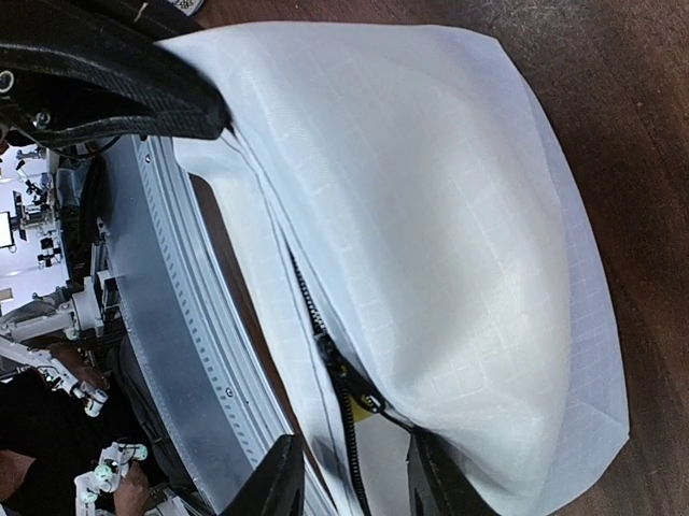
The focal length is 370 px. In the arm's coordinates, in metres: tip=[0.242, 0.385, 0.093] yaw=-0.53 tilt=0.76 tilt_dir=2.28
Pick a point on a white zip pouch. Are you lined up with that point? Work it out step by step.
White zip pouch: at (512, 344)
Where the gripper would land if lowered vertically: (355, 451)
Error right in the picture: about 0.035 m
Error up in the picture: about 0.039 m
Picture right, in the arm's axes = (cos(yaw), sin(yaw)) = (cos(-0.53), sin(-0.53)) = (0.863, -0.506)
Picture up, in the arm's axes = (-sin(yaw), cos(yaw)) = (0.506, 0.863)
Move = error right * picture right + error up * picture up = 0.035 * (0.863, -0.506) + 0.039 * (0.506, 0.863) = (0.050, 0.016) m
Goal = tip + move = (0.242, 0.385) + (0.050, 0.016) = (0.292, 0.401) m
Length of the move = sqrt(0.050^2 + 0.016^2) = 0.052 m
Lined up (within 0.02 m)? 0.052 >= 0.02, so no
